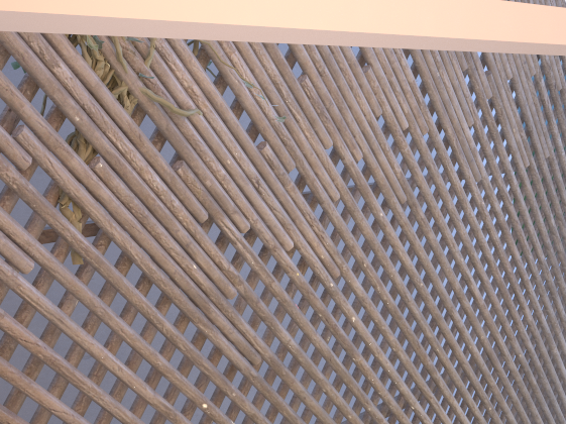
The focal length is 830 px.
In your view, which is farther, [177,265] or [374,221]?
[374,221]

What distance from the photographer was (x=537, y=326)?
3.95m

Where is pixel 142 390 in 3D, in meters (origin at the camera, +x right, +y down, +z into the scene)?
(-0.33, 0.40, 1.92)

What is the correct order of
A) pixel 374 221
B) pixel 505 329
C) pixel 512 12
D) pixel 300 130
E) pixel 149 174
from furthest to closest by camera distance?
1. pixel 505 329
2. pixel 374 221
3. pixel 300 130
4. pixel 149 174
5. pixel 512 12

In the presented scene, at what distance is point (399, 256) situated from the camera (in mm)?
2830

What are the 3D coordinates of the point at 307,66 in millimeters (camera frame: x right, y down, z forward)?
(62, -357, 2407)

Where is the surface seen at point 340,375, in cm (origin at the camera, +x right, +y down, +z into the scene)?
(18, 49, 257)

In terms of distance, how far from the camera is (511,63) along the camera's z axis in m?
3.37

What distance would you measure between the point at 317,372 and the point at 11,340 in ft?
3.32

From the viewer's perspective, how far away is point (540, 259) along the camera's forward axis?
3.75 m

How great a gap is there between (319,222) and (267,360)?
42 centimetres

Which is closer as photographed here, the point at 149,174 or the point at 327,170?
the point at 149,174

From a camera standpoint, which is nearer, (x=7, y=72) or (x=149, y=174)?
(x=149, y=174)

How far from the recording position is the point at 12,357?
322cm

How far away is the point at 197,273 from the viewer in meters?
2.06

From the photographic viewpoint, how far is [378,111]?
8.79 ft

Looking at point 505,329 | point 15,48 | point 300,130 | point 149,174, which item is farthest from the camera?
point 505,329

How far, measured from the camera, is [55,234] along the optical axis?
1.88 metres

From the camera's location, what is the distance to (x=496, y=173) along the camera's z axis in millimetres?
3338

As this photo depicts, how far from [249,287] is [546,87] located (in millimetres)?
2069

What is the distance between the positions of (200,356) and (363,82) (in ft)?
3.23

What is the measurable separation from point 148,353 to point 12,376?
369 millimetres

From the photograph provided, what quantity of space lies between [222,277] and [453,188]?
4.11ft
